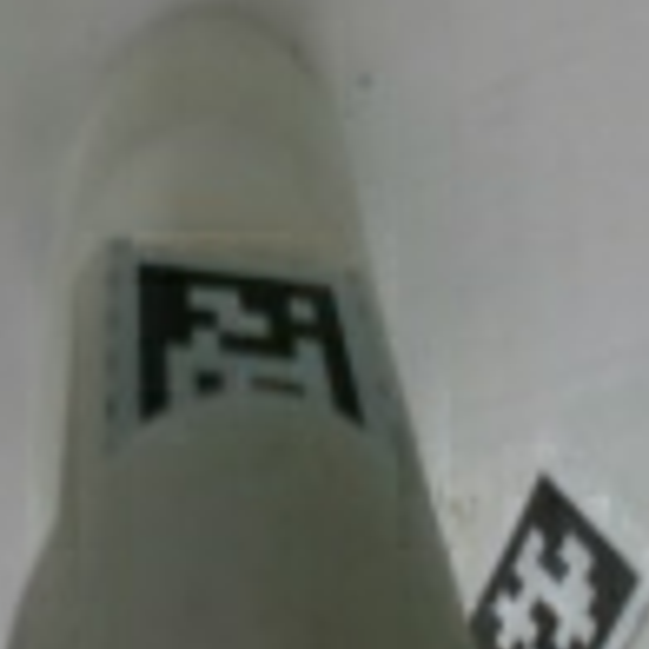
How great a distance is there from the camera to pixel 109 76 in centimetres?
13.3

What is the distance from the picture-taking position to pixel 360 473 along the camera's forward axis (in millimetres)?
80

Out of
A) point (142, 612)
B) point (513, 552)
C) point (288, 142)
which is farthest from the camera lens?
point (513, 552)

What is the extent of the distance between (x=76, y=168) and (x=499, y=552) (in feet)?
0.23

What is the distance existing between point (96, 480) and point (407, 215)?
0.232ft

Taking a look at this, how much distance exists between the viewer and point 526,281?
0.483 ft

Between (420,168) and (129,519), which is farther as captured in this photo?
(420,168)

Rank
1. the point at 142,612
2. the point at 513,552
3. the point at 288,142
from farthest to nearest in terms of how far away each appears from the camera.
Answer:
1. the point at 513,552
2. the point at 288,142
3. the point at 142,612

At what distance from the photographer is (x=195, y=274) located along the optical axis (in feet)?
0.33

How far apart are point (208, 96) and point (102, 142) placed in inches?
0.57

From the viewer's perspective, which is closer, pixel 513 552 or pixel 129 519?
pixel 129 519

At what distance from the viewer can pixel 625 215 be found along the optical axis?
0.15 meters

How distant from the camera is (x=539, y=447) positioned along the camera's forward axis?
0.15 meters

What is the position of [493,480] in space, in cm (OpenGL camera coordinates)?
(2.5, -1.3, -15.5)

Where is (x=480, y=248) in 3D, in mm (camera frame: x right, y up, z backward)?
(21, 6, -145)

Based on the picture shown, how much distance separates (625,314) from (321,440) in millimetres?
82

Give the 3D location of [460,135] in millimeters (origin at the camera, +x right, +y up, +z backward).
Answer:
(18, 14, -141)

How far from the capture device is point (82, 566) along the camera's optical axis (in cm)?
7.5

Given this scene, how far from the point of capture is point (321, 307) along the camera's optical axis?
10.2 cm

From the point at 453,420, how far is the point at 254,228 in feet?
0.17

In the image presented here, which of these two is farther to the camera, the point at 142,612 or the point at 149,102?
the point at 149,102

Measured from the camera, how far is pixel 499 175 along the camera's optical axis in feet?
0.47
